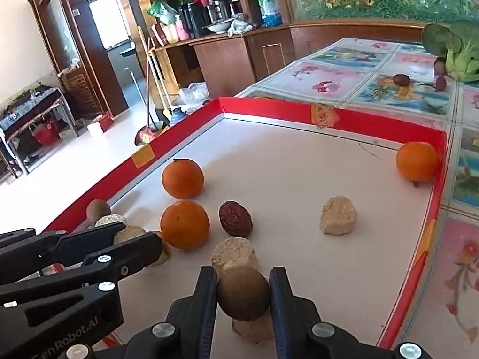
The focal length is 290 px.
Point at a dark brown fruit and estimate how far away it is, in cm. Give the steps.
Location: (236, 222)
Edges: (220, 219), (251, 219)
Size in pixels = 251 - 220 = 31 px
Physical size ≈ 2.1 cm
Depth = focal length × physical size / size in pixels = 290 × 2.1 / 31 = 19.6 cm
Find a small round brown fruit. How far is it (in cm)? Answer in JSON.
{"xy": [244, 294], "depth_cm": 11.0}
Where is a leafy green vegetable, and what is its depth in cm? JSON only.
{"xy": [466, 46], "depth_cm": 29.8}
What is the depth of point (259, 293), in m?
0.112
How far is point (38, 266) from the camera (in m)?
0.136
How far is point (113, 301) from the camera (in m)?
0.099
